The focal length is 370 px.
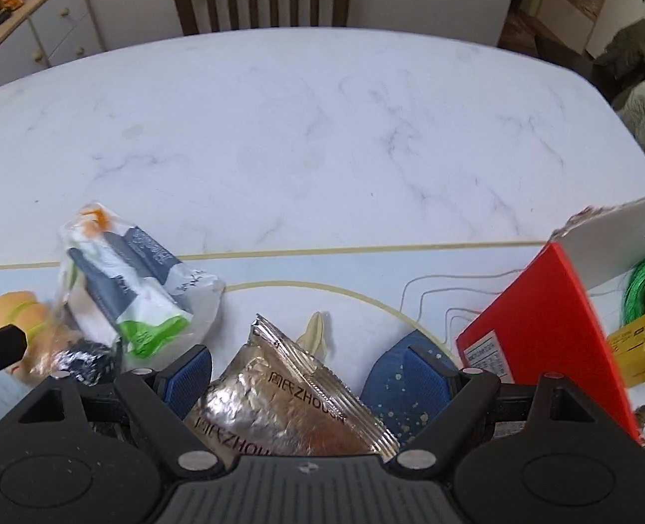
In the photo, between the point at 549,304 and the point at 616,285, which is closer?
the point at 549,304

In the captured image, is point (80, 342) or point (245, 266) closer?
point (80, 342)

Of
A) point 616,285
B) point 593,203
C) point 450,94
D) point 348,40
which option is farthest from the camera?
point 348,40

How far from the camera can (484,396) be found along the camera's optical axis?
0.08 metres

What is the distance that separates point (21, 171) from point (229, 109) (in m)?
0.22

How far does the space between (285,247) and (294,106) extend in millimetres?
141

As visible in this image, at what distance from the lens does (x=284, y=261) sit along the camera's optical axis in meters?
0.23

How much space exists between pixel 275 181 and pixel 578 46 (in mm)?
2672

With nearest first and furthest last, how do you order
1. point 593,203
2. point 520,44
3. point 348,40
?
point 593,203
point 348,40
point 520,44

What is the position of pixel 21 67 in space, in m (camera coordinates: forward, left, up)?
(0.516, 0.636, 0.418)

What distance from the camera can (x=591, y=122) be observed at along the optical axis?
1.060 ft

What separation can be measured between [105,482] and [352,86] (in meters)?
0.34

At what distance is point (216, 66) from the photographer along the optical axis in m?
0.33

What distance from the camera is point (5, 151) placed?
28.1 centimetres

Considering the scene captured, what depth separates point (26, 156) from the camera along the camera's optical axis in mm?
275

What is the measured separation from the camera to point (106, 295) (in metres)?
0.16

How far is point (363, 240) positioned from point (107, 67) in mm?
370

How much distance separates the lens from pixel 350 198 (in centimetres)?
25.2

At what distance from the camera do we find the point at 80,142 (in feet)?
0.92

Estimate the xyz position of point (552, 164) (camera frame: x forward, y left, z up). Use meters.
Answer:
(0.281, -0.208, 0.087)

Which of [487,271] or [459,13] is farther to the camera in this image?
[459,13]

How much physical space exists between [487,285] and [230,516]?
21.6 cm

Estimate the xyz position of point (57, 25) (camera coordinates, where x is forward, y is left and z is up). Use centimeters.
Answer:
(61.0, 65.4, 59.5)
